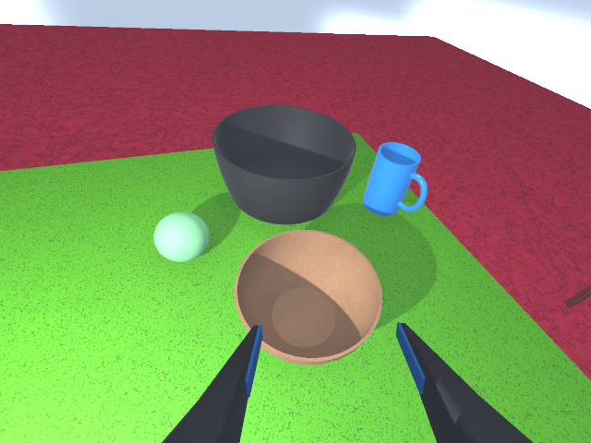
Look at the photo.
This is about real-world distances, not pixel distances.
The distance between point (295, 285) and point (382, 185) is 22cm.
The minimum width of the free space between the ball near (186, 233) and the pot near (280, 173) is 7cm.
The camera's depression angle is 46 deg.
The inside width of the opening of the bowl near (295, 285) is 15cm.
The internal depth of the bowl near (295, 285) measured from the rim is 7cm.
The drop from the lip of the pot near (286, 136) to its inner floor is 10cm.
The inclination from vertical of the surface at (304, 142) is 12 deg.
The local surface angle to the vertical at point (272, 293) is 39 deg.
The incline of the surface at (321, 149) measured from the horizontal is 78 deg.
